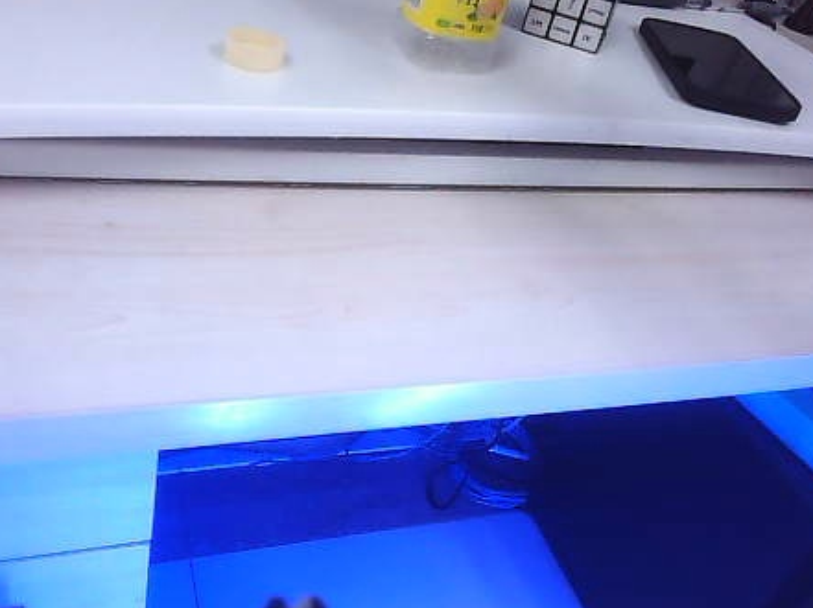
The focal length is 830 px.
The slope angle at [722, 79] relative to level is 1 degree.
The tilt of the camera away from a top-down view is 54 degrees.
